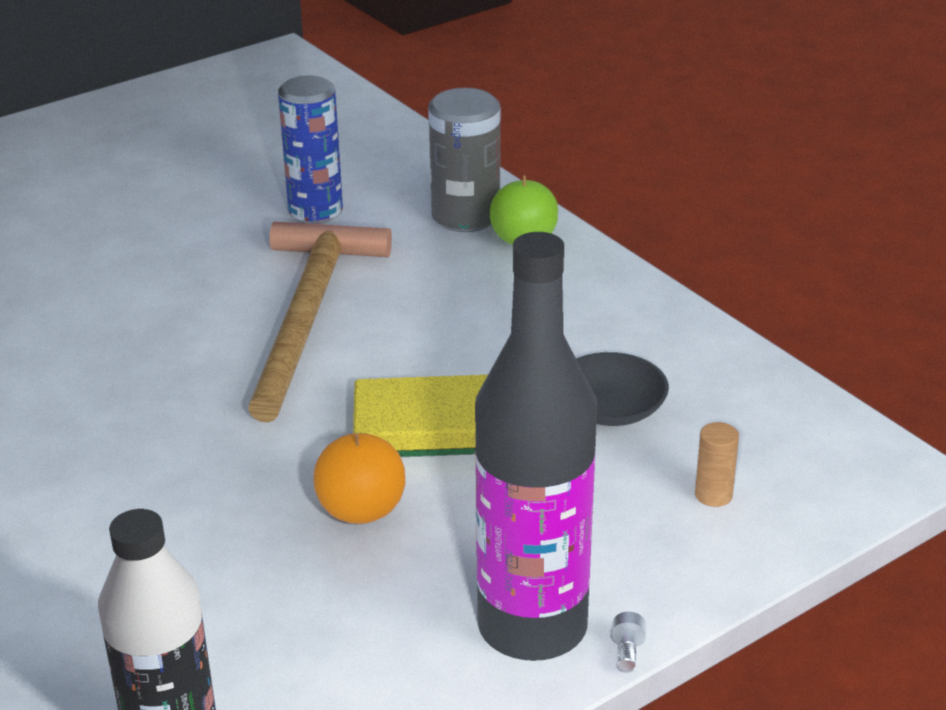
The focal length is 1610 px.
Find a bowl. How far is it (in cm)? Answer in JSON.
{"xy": [624, 386], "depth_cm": 132.0}
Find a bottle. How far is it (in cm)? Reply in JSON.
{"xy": [535, 471], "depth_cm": 98.3}
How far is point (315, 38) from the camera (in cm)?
382.9
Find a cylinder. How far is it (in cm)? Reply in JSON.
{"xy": [716, 464], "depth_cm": 117.9}
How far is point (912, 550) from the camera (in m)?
2.345
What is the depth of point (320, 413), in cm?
130.2
